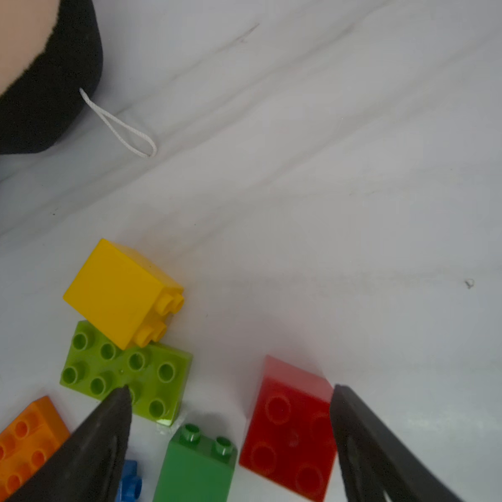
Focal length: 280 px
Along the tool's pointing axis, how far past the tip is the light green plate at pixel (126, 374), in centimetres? about 3.6 centimetres
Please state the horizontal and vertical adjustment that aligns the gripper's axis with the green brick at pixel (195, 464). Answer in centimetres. left 1.6 centimetres, then down 4.9 centimetres
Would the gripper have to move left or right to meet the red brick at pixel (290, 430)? right
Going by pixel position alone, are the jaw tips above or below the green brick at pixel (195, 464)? above
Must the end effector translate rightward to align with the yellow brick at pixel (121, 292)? no
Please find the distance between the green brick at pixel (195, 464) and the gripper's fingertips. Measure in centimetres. about 5.2 centimetres
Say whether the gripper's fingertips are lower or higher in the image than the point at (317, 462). higher
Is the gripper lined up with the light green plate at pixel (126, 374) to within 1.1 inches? no
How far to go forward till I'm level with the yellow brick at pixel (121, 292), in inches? about 1.6 inches
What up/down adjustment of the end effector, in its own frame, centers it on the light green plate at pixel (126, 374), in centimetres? down 3.0 centimetres
